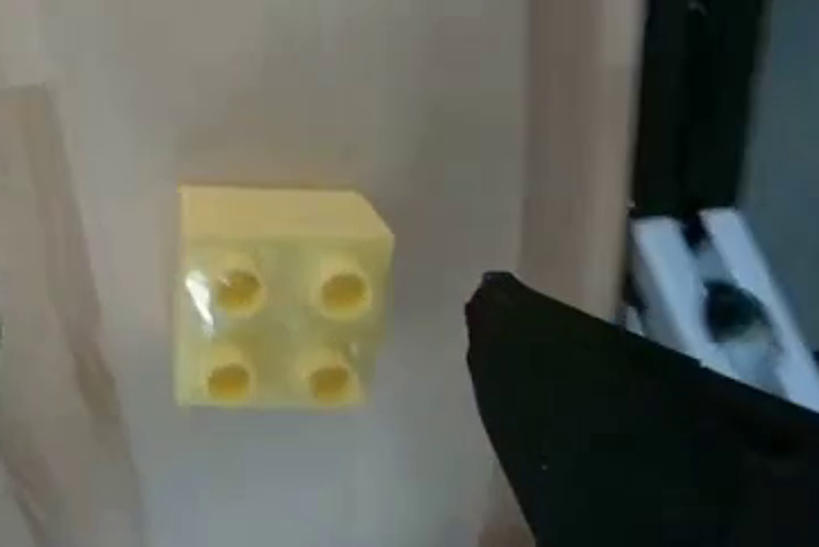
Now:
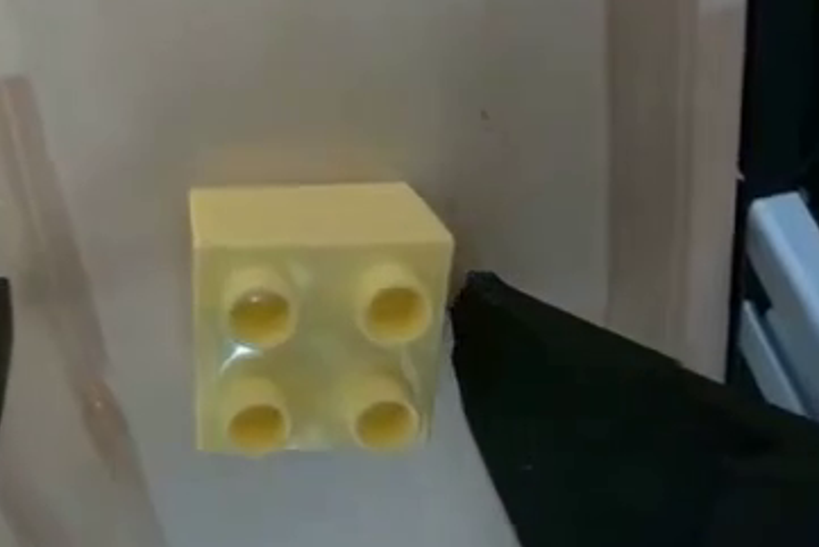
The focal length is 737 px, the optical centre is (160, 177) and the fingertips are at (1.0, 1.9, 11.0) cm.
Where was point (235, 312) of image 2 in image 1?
[215, 289]
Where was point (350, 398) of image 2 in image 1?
[304, 362]
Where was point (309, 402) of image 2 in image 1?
[271, 365]
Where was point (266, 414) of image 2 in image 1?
[236, 372]
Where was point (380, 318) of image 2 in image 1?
[331, 299]
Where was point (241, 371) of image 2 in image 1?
[216, 337]
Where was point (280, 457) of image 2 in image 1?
[245, 410]
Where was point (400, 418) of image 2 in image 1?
[343, 381]
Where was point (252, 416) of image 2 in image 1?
[225, 374]
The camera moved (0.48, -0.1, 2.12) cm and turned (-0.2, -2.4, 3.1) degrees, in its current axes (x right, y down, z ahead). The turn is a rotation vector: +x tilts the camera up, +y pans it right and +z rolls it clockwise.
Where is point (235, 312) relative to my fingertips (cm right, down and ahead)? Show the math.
In image 1: (215, 289)
Lens distortion: small
With the camera's turn undone = (215, 289) rotated by (0.2, 2.4, -3.1) degrees = (252, 283)
Parallax in y = 283 - 312 = -29 px
Pixels from centre = 283 - 177 = 106 px
Depth = (focal length * move down - pixels from centre * move ahead) / parallax = (737 * (-0.1) - 106 * 2.12) / (-29) = (-73.7 - 224.72) / (-29) = -298.42 / (-29) = 10.3 cm
Right of the camera = (x - centre x) * depth / focal length = (235 - 160) * 10.3 / 737 = 1.0 cm
Down from the camera = (y - centre y) * depth / focal length = (312 - 177) * 10.3 / 737 = 1.9 cm
Offset = (right, down, depth) - fingertips = (1.0, 1.9, 10.3) - (1.0, 1.9, 11.0) = (0.0, 0.0, -0.7) cm
Would the fingertips close on that exact spot? yes
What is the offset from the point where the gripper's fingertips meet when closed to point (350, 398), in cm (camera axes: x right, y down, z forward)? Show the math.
In image 1: (304, 362)
Lens distortion: small
With the camera's turn undone = (304, 362) rotated by (0.2, 2.4, -3.1) degrees = (346, 352)
Parallax in y = 352 - 398 = -46 px
Pixels from centre = 352 - 177 = 175 px
Depth = (focal length * move down - pixels from centre * move ahead) / parallax = (737 * (-0.1) - 175 * 2.12) / (-46) = (-73.7 - 371) / (-46) = -444.7 / (-46) = 9.7 cm
Right of the camera = (x - centre x) * depth / focal length = (350 - 160) * 9.7 / 737 = 2.5 cm
Down from the camera = (y - centre y) * depth / focal length = (398 - 177) * 9.7 / 737 = 2.9 cm
Offset = (right, down, depth) - fingertips = (2.5, 2.9, 9.7) - (1.0, 1.9, 11.0) = (1.5, 1.0, -1.3) cm
Would the fingertips close on that exact spot? yes
